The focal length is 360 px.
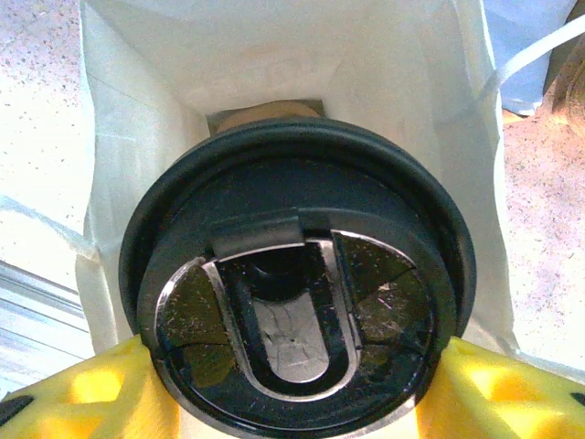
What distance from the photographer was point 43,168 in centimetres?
34.2

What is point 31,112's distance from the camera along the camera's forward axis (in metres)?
0.335

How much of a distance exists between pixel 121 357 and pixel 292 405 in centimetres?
4.0

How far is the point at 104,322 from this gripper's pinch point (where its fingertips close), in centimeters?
6.0

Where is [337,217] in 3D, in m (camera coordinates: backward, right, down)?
(-0.065, 0.008, -0.001)

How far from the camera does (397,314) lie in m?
0.075

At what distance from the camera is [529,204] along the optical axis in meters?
0.376

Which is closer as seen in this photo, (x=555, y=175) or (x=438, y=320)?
(x=438, y=320)

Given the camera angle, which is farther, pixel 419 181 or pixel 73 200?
pixel 73 200

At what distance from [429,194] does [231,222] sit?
0.043 m

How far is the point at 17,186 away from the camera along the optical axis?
343 millimetres

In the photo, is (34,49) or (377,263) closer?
(377,263)

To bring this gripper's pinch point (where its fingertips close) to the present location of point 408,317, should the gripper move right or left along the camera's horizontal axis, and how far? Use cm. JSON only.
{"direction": "right", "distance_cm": 2.3}

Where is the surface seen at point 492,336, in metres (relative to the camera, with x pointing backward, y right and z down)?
(-0.143, 0.080, 0.046)

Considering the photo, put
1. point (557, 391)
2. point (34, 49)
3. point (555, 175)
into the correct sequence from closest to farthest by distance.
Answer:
point (557, 391)
point (34, 49)
point (555, 175)

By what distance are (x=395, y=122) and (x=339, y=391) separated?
14.0 cm

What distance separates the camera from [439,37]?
0.132 metres

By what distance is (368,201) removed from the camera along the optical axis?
6.9 cm

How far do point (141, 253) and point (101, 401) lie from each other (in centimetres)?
3.3

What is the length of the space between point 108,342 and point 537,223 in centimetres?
41.9

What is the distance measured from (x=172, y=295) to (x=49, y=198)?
34.8 centimetres

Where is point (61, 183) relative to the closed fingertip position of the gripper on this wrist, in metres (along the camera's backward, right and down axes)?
(-0.252, -0.227, -0.073)

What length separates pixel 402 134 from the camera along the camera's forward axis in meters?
0.178

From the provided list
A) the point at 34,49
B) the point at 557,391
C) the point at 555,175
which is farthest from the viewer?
the point at 555,175

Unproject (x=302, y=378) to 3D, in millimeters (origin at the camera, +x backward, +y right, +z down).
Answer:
(-81, 2, 35)

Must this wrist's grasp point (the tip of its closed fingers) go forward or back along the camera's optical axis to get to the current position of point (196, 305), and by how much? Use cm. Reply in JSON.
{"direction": "back", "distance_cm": 1.9}

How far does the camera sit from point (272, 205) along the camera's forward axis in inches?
2.59
